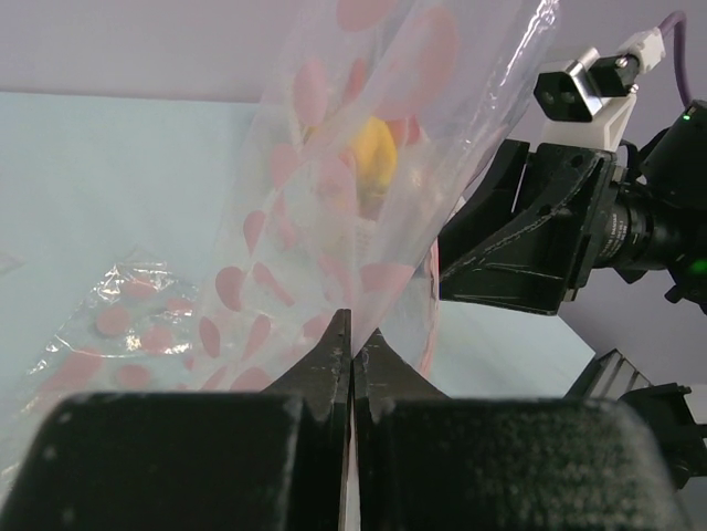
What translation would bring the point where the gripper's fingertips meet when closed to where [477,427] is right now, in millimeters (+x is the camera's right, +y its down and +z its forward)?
(12, -5, -115)

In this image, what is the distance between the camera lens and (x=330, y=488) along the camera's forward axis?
62mm

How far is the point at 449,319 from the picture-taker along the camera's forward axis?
593 mm

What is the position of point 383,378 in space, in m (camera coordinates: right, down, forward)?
(0.006, 0.024, 0.089)

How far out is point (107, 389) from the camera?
33.6 centimetres

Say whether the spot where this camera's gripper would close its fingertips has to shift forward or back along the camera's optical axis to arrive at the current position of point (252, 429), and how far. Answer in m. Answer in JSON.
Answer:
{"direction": "back", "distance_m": 0.115}

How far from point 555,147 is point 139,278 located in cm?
37.3

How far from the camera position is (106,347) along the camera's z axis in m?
0.36

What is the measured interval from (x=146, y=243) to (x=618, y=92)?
425 millimetres

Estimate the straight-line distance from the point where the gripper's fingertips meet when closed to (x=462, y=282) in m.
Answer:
0.12

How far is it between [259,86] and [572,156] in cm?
62.2

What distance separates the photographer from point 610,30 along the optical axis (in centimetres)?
62.2

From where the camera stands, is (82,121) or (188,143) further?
(188,143)

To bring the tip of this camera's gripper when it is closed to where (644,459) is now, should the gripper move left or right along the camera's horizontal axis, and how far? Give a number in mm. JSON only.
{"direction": "right", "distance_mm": 24}

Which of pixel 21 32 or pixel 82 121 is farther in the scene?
pixel 82 121

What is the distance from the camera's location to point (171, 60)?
2.007 feet

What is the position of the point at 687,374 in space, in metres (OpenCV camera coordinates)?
(0.527, 0.178, 0.671)

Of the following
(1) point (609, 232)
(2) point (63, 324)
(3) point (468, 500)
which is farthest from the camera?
(2) point (63, 324)

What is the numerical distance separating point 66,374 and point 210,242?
204 millimetres

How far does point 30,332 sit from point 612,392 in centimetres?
71.6

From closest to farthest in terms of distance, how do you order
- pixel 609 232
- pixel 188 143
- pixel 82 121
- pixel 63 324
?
pixel 609 232
pixel 63 324
pixel 82 121
pixel 188 143

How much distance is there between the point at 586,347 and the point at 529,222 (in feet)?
1.82

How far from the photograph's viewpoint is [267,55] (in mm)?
710

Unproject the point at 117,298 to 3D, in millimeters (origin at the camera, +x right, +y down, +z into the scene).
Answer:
(-212, 33, 394)

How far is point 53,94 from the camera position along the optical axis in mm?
549

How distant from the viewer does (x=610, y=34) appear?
0.62m
